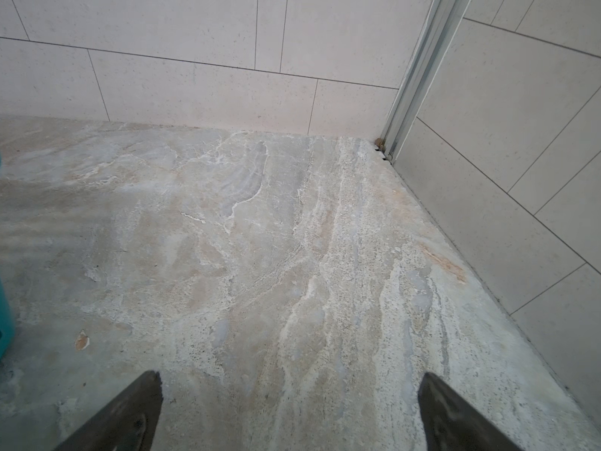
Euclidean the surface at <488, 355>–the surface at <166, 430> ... 232mm
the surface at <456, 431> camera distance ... 69mm
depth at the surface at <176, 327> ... 169mm
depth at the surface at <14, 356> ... 140mm
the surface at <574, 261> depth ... 235mm
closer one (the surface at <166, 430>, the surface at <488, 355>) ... the surface at <166, 430>
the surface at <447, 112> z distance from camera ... 361mm
